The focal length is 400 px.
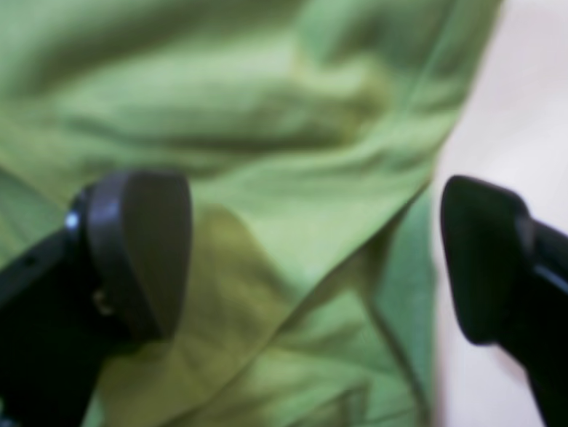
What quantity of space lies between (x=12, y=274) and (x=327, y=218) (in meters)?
0.07

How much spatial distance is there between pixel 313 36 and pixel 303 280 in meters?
0.06

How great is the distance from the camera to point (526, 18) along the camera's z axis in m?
0.14

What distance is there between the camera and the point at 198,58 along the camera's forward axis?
0.11 metres

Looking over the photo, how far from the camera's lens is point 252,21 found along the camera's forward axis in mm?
109

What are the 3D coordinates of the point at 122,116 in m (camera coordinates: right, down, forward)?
(-0.040, -0.024, 0.103)

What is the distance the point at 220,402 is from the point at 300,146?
0.226ft

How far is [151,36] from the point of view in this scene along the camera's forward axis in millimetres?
107

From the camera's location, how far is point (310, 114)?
10.4 cm

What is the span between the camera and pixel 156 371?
0.322 feet

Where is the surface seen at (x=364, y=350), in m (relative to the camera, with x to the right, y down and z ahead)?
(0.021, 0.036, 0.102)

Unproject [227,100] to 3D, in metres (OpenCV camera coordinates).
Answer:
(-0.014, -0.028, 0.102)

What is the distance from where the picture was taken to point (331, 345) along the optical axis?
4.05 inches

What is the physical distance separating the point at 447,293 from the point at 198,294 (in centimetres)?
6.5

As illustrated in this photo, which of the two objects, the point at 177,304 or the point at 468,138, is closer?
the point at 177,304

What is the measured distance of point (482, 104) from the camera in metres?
0.13

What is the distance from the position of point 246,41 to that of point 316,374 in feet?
0.29

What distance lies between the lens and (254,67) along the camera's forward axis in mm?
106

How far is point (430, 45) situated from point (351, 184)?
4.4 centimetres
